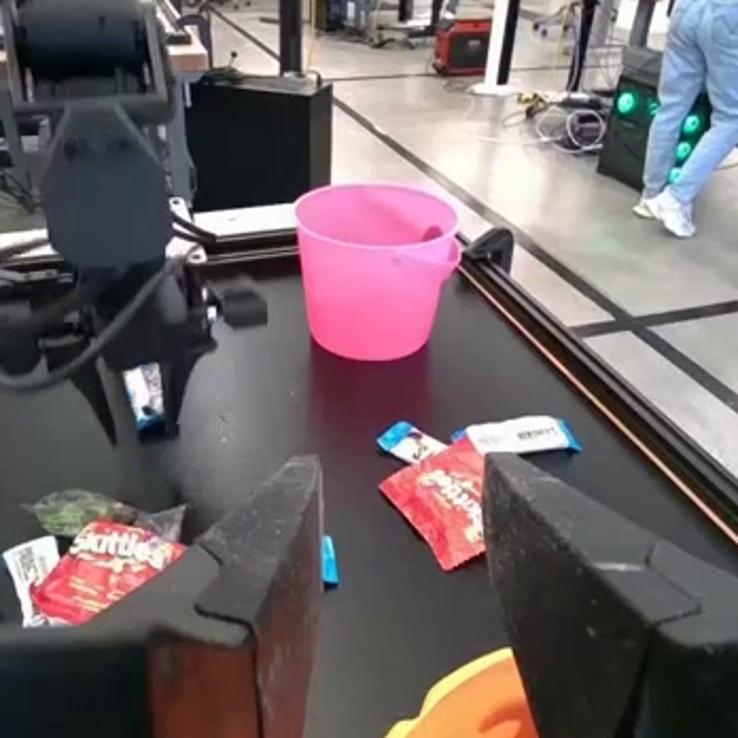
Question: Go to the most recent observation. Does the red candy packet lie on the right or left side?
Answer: Left

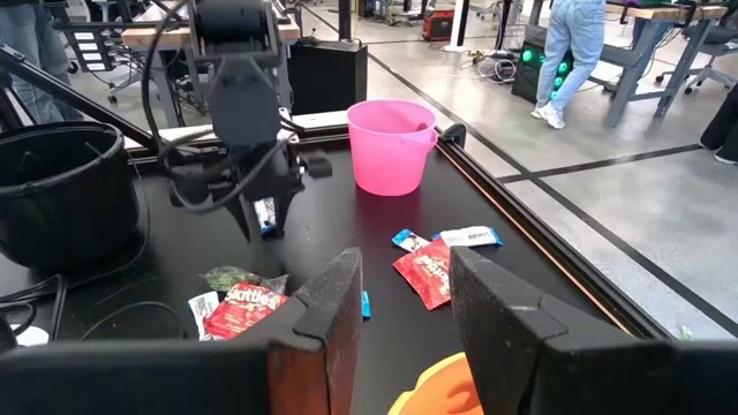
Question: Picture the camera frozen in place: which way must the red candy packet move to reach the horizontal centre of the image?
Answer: Right

